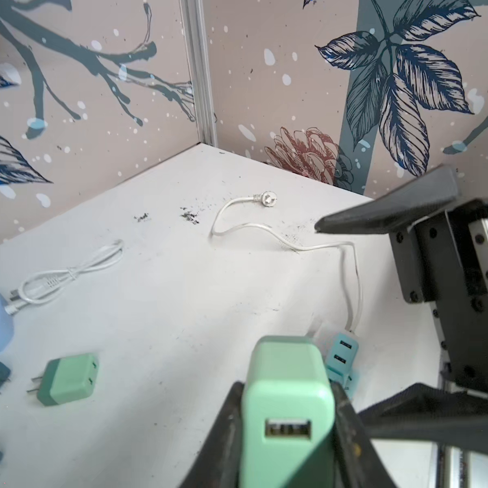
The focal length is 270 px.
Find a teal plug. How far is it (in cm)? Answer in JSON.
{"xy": [288, 407], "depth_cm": 7.3}
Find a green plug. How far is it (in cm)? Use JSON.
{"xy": [68, 377], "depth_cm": 30.0}
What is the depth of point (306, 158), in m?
0.75
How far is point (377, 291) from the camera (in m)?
0.45
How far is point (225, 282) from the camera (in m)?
0.44
